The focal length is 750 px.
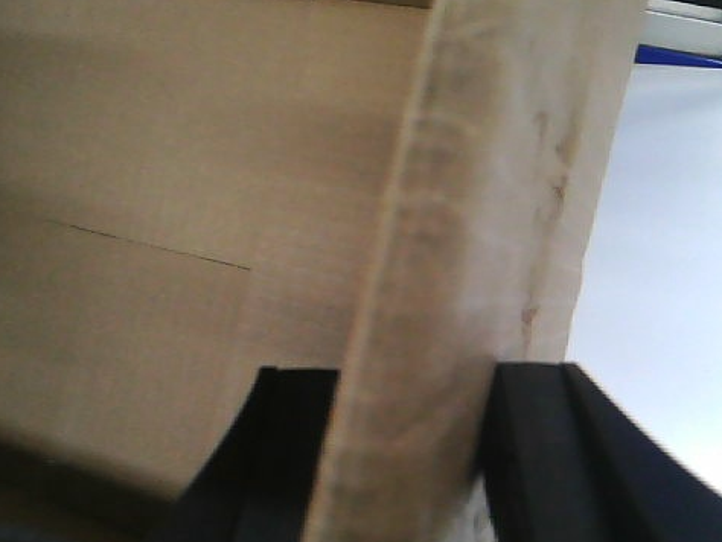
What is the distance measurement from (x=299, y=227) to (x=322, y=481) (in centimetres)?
28.6

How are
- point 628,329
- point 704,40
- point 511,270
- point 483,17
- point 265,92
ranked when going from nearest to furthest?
point 483,17 → point 511,270 → point 265,92 → point 628,329 → point 704,40

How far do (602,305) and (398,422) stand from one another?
56.8 cm

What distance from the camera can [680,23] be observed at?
2.484 feet

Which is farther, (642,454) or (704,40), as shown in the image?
(704,40)

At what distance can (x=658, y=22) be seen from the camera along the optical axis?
745 millimetres

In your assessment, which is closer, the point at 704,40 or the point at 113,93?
the point at 113,93

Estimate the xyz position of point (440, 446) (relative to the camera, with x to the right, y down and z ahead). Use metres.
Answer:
(0.009, 0.019, 0.083)

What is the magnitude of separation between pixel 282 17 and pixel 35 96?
0.484 feet

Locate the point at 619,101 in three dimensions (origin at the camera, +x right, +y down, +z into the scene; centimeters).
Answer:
(7.9, -5.2, 22.1)

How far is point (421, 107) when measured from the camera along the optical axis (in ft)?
0.226

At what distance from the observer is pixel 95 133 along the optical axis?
393mm

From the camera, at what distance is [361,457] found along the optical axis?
0.225ft

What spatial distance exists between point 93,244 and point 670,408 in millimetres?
406

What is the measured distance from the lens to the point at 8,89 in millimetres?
414

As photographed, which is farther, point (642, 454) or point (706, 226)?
point (706, 226)

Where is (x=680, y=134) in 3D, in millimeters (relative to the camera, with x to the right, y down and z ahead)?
(313, -133, 710)

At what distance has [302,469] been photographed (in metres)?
0.088

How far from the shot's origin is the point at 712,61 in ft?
2.536

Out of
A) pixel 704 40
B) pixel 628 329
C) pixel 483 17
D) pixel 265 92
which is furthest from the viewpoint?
pixel 704 40

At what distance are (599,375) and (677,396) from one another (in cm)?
5.6

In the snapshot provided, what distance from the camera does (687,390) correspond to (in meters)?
0.547

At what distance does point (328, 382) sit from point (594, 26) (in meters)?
0.079
